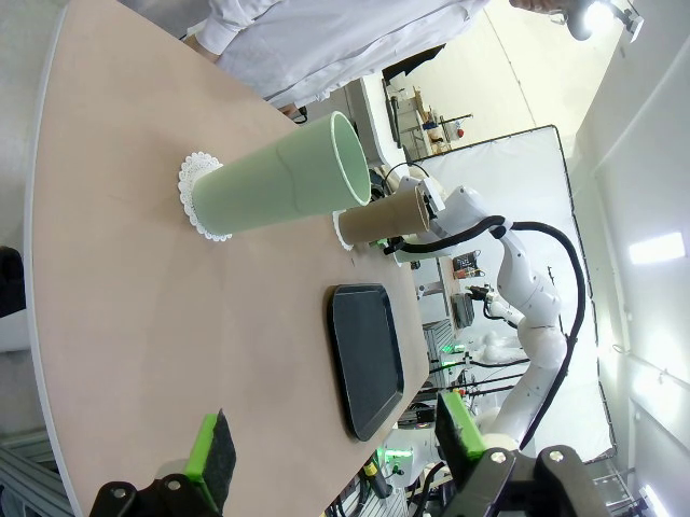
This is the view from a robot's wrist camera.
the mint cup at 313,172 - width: 0.069 metres.
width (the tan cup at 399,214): 0.071 metres.
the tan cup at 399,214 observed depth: 0.705 metres.
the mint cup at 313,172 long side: 0.170 metres.
